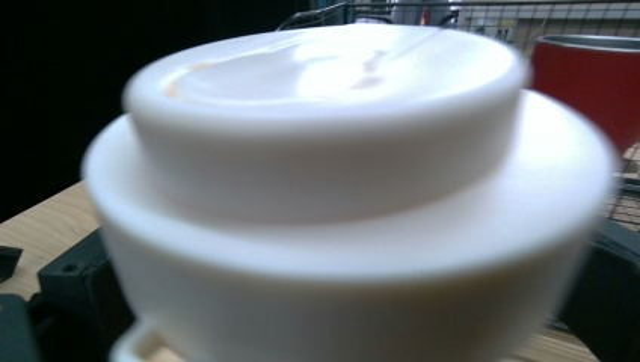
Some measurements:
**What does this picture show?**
It shows a close-up of a round, white, stepped object above a light wooden surface, with a red container and wire mesh behind it.

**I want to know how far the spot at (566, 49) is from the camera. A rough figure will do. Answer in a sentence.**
The distance from the camera to the spot at (566, 49) is 8in.

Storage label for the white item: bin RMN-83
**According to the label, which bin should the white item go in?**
The white item should go in bin RMN-83.

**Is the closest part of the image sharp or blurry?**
Blurry

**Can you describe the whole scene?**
A round white object with a raised, shiny top fills most of the view, with dark gripper parts on either side near the bottom. A light wood-coloured surface lies beneath it. In the background there is a dark area on the left, and a red container and wire mesh on the right.

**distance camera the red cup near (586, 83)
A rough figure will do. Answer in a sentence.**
In this image, the depth of the red cup near (586, 83) is roughly 8in.

